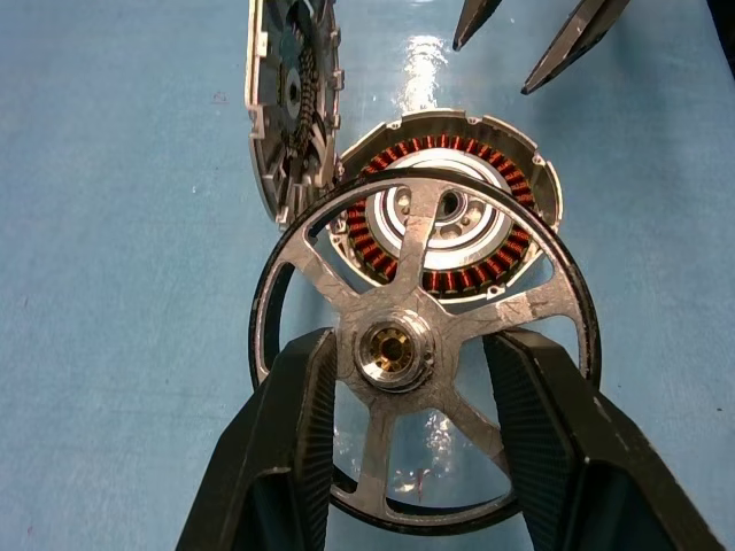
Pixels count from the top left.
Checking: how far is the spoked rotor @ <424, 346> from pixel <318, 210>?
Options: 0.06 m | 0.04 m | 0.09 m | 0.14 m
0.04 m

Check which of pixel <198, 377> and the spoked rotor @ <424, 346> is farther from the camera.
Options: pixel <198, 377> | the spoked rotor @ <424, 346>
pixel <198, 377>

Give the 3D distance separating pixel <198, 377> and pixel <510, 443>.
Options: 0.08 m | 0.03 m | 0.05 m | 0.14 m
0.14 m

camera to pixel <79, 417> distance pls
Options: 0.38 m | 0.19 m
0.19 m

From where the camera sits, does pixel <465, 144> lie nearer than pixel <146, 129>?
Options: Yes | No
Yes

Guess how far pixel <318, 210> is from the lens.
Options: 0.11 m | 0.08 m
0.11 m

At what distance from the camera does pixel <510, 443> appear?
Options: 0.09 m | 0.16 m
0.09 m

